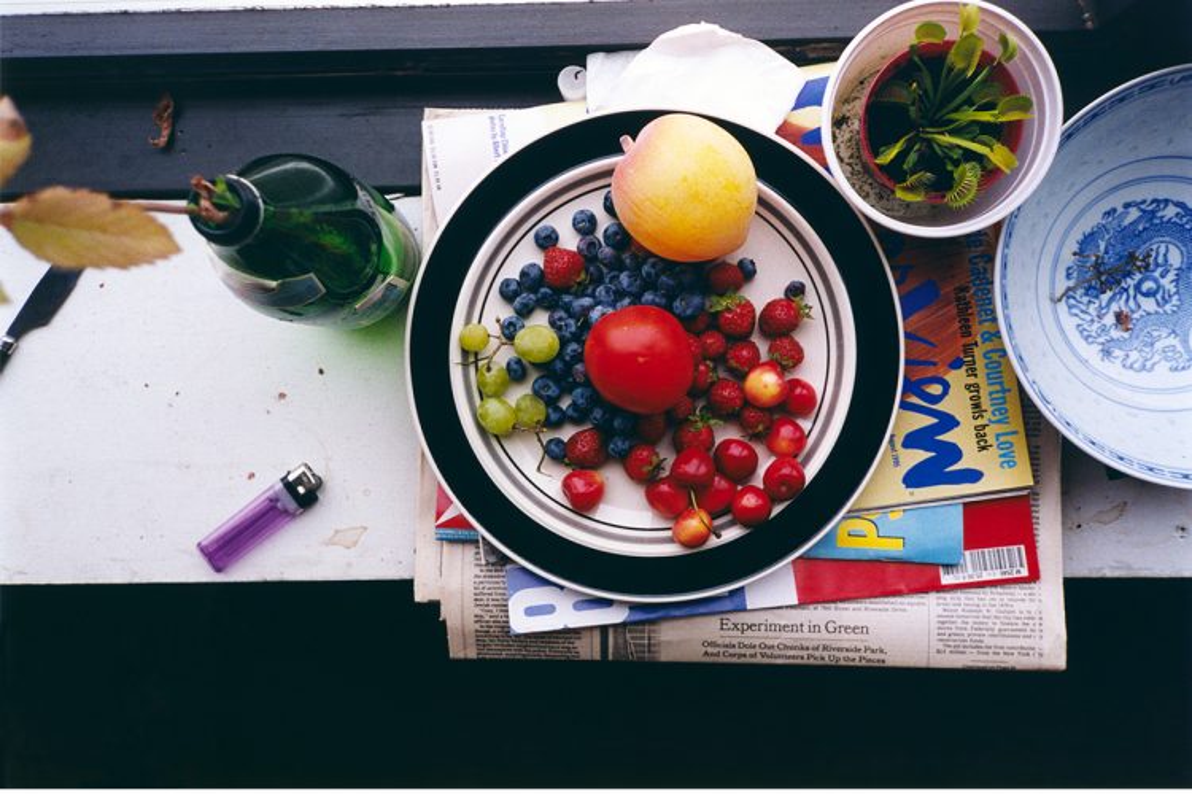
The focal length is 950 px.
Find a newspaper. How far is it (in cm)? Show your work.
Pixel: (773, 628)
Edge pixels: (415, 542), (1064, 633)
Span in the image = sqrt((1064 - 415)^2 + (633 - 542)^2) = 655 px
Physical span ≈ 35.6 cm
Distance from the camera = focal length * physical span / span in the image = 950 * 35.6 / 655 = 51.6 cm
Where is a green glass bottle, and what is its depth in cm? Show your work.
Pixel: (309, 242)
Edge pixels: (191, 194), (410, 283)
Span in the image = sqrt((410 - 191)^2 + (283 - 194)^2) = 236 px
Physical span ≈ 11.3 cm
Distance from the camera = focal length * physical span / span in the image = 950 * 11.3 / 236 = 45.5 cm
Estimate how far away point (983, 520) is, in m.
0.517
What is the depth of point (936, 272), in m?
0.520
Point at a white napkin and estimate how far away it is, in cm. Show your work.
Pixel: (698, 77)
Edge pixels: (587, 72), (803, 81)
Span in the image = sqrt((803 - 587)^2 + (81 - 72)^2) = 216 px
Physical span ≈ 11.9 cm
Distance from the camera = focal length * physical span / span in the image = 950 * 11.9 / 216 = 52.3 cm
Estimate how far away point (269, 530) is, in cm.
53.1
